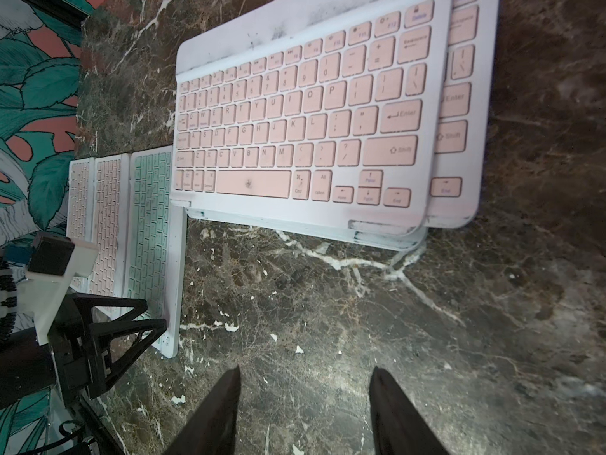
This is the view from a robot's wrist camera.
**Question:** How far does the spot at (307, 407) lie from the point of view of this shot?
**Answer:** approx. 21.0 centimeters

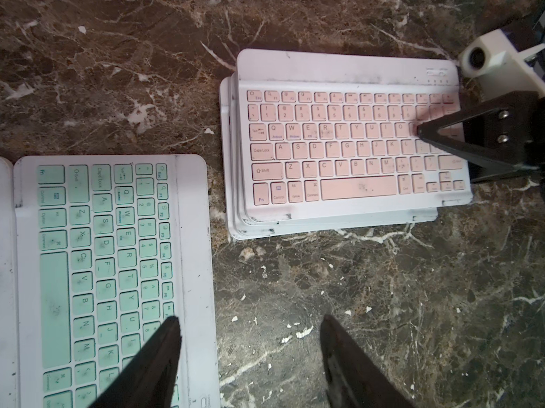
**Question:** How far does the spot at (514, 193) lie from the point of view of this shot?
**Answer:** approx. 39.8 centimeters

